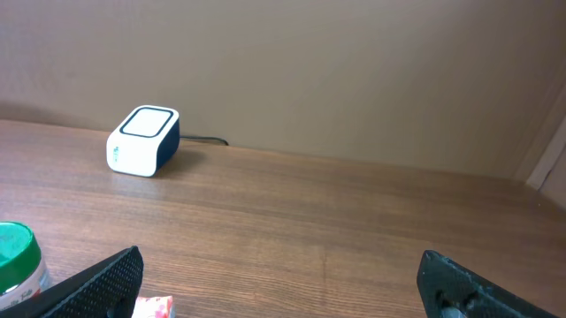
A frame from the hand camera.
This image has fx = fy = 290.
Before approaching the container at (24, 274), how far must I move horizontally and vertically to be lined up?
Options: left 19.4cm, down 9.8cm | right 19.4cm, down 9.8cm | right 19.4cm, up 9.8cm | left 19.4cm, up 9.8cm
left 19.4cm, down 9.8cm
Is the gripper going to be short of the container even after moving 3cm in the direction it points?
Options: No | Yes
Yes
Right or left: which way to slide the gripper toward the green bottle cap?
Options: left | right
left
